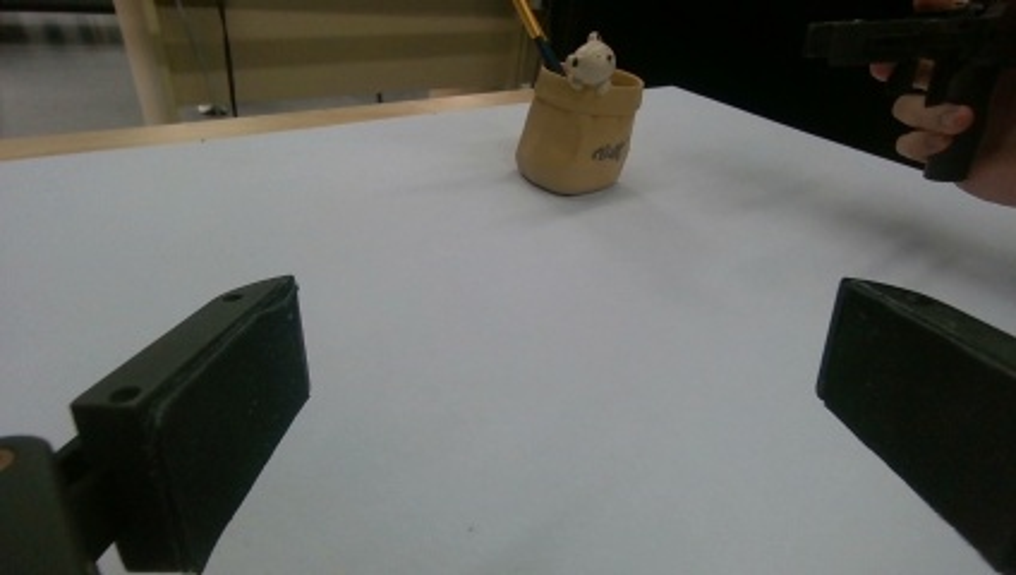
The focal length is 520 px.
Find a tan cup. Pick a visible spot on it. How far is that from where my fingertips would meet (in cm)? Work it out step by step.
Where the fingertips would meet: pixel (554, 296), depth ≈ 11.2 cm
Tan cup: pixel (581, 120), depth ≈ 34.5 cm
Ahead = object depth - fingertip depth = 34.5 - 11.2 = 23.3 cm
Right of the fingertips ≈ 3.9 cm
Down from the fingertips ≈ -11.3 cm
Total distance = √(ahead² + right² + down²) = √(23.3² + 3.9² + (-11.3)²) = 26.2 cm
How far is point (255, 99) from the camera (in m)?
1.472
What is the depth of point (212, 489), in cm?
6.5
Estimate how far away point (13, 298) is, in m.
0.215
